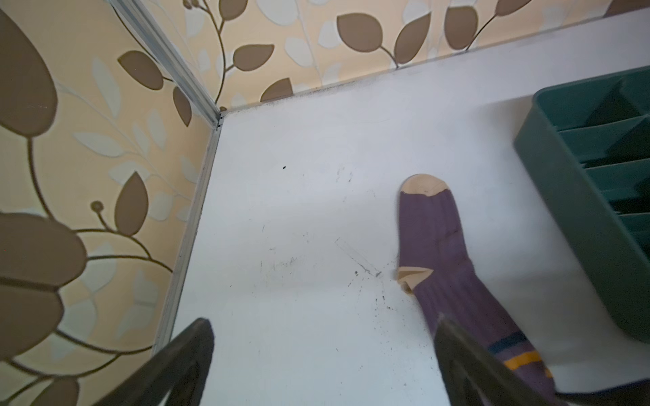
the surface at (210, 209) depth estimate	47.1 cm.
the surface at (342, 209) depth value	40.3 cm.
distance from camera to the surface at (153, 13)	46.2 cm.
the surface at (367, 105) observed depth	50.7 cm.
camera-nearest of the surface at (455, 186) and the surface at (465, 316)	The surface at (465, 316).
